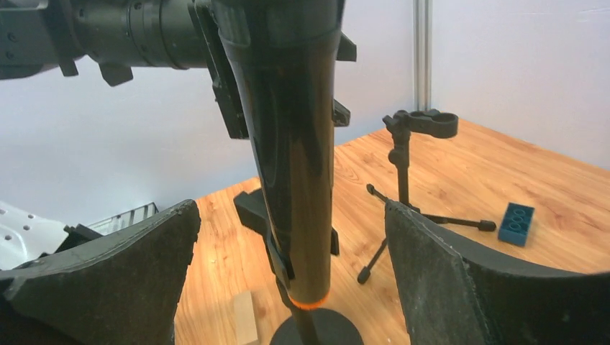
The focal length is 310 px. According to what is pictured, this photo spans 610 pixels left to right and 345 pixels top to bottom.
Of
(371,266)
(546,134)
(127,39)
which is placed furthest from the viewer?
(546,134)

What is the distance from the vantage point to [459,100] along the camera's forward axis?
0.735 metres

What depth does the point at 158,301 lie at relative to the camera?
0.107m

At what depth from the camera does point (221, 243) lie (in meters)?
0.538

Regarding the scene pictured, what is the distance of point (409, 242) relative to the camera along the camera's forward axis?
112 millimetres

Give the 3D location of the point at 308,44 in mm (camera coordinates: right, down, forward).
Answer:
(2, -39, 95)

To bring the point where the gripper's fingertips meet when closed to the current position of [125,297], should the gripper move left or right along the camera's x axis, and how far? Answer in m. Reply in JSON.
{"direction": "left", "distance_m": 0.045}

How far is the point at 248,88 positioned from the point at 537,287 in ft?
0.310

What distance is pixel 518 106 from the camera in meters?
0.602

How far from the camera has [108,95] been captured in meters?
0.573

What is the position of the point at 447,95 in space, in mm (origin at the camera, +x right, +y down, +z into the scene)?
(361, -187, 761)

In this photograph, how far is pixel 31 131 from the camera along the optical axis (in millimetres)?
552

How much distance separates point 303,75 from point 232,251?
18.16 inches

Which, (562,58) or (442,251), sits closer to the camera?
(442,251)

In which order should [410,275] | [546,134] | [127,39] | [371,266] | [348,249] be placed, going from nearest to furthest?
[410,275]
[127,39]
[371,266]
[348,249]
[546,134]

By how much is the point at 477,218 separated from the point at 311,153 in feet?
1.441

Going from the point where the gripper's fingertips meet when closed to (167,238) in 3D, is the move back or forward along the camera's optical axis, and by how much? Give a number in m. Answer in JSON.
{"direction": "back", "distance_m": 0.035}

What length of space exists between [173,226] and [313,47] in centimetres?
8.4

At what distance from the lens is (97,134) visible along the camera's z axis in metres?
0.594

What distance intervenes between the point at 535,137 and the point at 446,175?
19.6cm

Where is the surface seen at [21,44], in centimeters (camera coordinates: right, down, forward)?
(-19.7, -8.9, 21.5)

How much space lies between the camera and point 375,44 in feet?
2.388

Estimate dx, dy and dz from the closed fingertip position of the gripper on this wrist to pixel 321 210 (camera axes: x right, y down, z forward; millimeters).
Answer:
(15, 2, 3)

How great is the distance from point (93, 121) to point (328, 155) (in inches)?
24.11

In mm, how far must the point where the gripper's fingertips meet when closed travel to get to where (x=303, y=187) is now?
17

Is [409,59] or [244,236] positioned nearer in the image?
[244,236]

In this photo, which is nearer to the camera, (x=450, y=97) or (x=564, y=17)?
(x=564, y=17)
